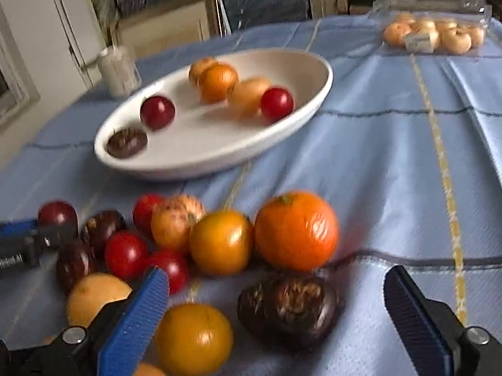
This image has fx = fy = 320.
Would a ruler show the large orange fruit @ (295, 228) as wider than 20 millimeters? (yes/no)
Yes
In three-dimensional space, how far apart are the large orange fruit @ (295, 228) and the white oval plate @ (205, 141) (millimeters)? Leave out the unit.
171
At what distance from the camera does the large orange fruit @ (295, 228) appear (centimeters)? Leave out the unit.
16.0
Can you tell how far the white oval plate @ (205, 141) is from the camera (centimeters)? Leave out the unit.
29.9
